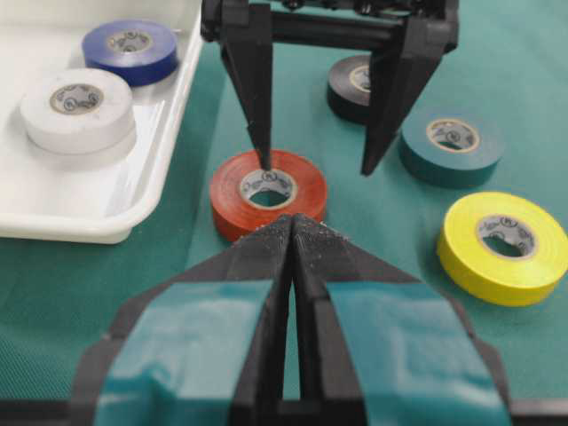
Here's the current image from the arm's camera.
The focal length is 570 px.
how far away is the spot at column 14, row 395 from the camera in this shot
Answer in a sentence.
The distance from the camera to the spot at column 14, row 395 is 24.7 centimetres.
How far does the camera sit from the spot at column 505, row 241? Answer in a sentence.
In this image, the depth of the spot at column 505, row 241 is roughly 31.2 centimetres.
Determine whether the spot at column 480, row 126 or the spot at column 531, row 365 is closer to the camera. Answer in a sentence.
The spot at column 480, row 126 and the spot at column 531, row 365 differ in depth, and the closer of them is the spot at column 531, row 365.
Check if the spot at column 216, row 125 is closer to camera than the spot at column 413, row 76.
No.
Less than 14 centimetres from the camera: is that where the spot at column 428, row 169 is?
No.
how far between the spot at column 480, row 126 and the spot at column 505, row 241
Answer in a sentence.
Taking depth into account, the spot at column 480, row 126 and the spot at column 505, row 241 are 9.1 centimetres apart.
Estimate how far the spot at column 216, row 125 lies from the spot at column 413, row 76 in the physical scene. Answer in a sentence.
The distance separating the spot at column 413, row 76 and the spot at column 216, row 125 is roughly 15.7 centimetres.
